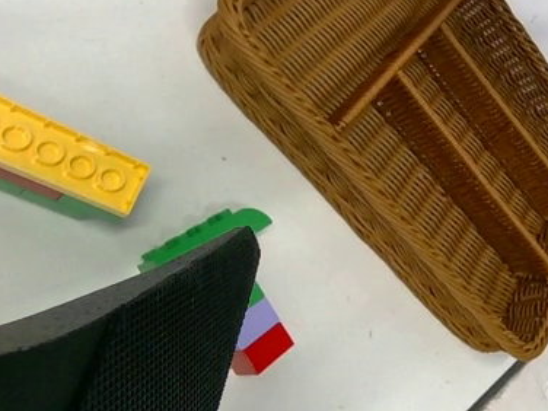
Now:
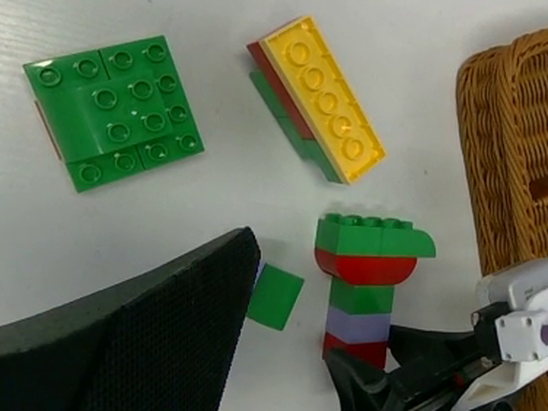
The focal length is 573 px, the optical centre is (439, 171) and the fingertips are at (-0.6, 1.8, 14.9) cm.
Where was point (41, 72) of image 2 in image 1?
out of view
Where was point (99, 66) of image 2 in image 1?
out of view
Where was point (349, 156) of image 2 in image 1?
[111, 190]
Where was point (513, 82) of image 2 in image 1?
[245, 29]
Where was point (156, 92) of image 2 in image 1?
out of view
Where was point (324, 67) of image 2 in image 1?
[20, 121]
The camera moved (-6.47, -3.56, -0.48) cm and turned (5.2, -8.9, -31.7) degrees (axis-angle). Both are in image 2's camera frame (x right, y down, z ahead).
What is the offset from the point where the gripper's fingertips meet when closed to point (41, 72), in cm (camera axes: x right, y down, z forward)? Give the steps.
Same point in image 1: out of view, so can't triangulate
Estimated depth ≈ 25.6 cm
Right of the camera ≈ -18.1 cm
Down from the camera ≈ -4.5 cm
From the fingertips = (right, down, depth) - fingertips = (-18.1, -4.5, 25.6) - (-0.6, 1.8, 14.9) = (-17.5, -6.3, 10.7) cm
Would closing now pinch that exact spot? no
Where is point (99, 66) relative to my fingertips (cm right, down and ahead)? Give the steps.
Same point in image 1: out of view, so can't triangulate
Estimated depth ≈ 27.2 cm
Right of the camera ≈ -16.4 cm
Down from the camera ≈ -5.0 cm
From the fingertips = (right, down, depth) - fingertips = (-16.4, -5.0, 27.2) - (-0.6, 1.8, 14.9) = (-15.8, -6.8, 12.3) cm
Would closing now pinch that exact spot? no
